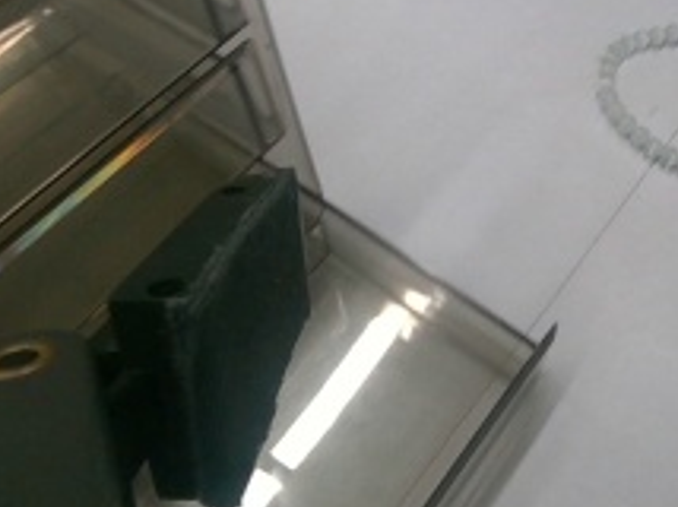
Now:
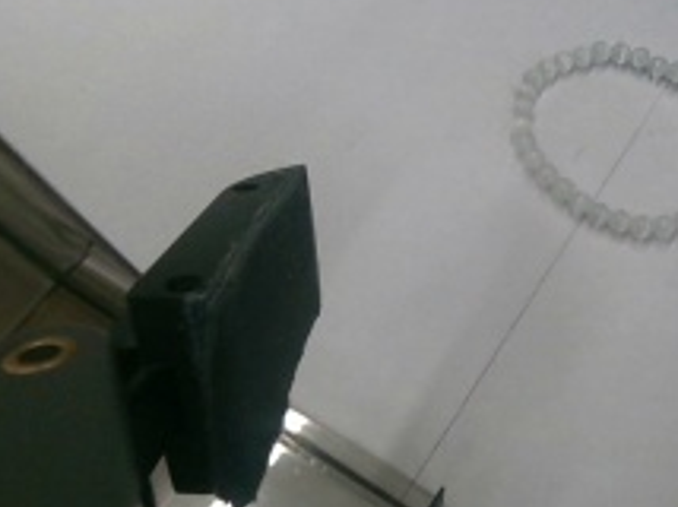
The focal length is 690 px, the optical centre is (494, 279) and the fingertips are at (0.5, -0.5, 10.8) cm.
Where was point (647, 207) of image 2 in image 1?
out of view
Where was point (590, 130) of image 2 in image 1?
[663, 93]
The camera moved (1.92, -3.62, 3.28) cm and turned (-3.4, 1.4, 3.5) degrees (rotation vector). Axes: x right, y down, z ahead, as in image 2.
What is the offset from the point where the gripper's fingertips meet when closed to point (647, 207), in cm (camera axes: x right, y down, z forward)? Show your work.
In image 1: out of view, so can't triangulate
Depth: about 18.1 cm
Right of the camera = (x - centre x) * depth / focal length = (647 - 494) * 18.1 / 690 = 4.0 cm
Down from the camera = (y - centre y) * depth / focal length = (207 - 279) * 18.1 / 690 = -1.9 cm
From the fingertips = (right, down, depth) - fingertips = (4.0, -1.9, 18.1) - (0.5, -0.5, 10.8) = (3.5, -1.4, 7.3) cm
Would closing now pinch that exact spot? no
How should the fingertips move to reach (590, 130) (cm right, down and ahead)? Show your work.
In image 1: (663, 93)
Lens distortion: small
With the camera's turn undone = (663, 93) rotated by (3.4, -1.4, -3.5) degrees = (635, 40)
Disparity in y = 40 - 130 = -90 px
Pixels from centre = 40 - 279 = -239 px
Depth = (focal length * move down - pixels from centre * move ahead) / disparity = (690 * (-3.62) - (-239) * 3.28) / (-90) = (-2497.8 - (-783.92)) / (-90) = -1713.88 / (-90) = 19.0 cm
Right of the camera = (x - centre x) * depth / focal length = (590 - 494) * 19.0 / 690 = 2.6 cm
Down from the camera = (y - centre y) * depth / focal length = (130 - 279) * 19.0 / 690 = -4.1 cm
From the fingertips = (right, down, depth) - fingertips = (2.6, -4.1, 19.0) - (0.5, -0.5, 10.8) = (2.1, -3.6, 8.2) cm
Would closing now pinch that exact spot? no
